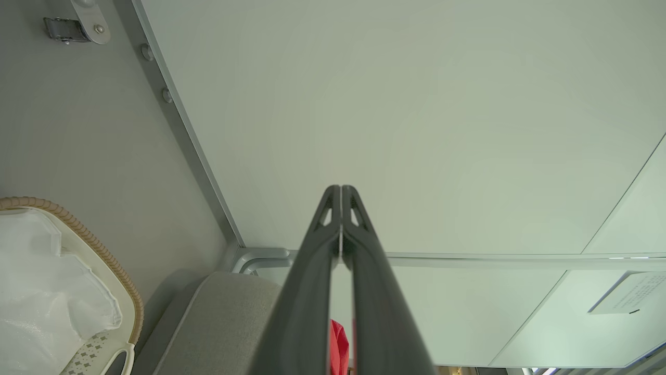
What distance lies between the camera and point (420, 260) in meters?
0.85

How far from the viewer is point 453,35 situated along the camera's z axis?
45.8 centimetres

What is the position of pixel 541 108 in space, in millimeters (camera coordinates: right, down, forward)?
(433, -148, 512)

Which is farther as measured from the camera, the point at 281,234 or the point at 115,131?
the point at 281,234

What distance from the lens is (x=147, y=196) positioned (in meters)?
0.58

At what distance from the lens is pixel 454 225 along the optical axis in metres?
0.74

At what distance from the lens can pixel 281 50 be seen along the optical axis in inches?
20.06

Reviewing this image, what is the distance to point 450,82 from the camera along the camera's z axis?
1.666ft

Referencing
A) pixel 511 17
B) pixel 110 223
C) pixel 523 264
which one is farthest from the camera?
pixel 523 264

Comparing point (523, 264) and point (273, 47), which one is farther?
point (523, 264)

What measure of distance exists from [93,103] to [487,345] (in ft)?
5.36

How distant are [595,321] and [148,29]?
1.70 metres

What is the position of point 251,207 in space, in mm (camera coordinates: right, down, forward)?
(-254, 88, 780)

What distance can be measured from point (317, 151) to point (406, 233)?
0.38 meters

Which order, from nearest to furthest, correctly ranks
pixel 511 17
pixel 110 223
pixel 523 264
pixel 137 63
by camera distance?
pixel 511 17 < pixel 110 223 < pixel 137 63 < pixel 523 264

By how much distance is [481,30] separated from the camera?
1.467ft

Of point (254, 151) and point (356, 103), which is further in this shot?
point (254, 151)

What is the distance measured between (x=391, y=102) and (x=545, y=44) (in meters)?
0.29

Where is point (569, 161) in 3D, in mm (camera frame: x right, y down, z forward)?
(552, -42, 572)

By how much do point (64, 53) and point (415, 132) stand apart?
2.260ft

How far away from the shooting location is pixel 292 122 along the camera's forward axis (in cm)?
60.0

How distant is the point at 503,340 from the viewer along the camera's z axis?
1.08m

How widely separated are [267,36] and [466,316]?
119.8 cm
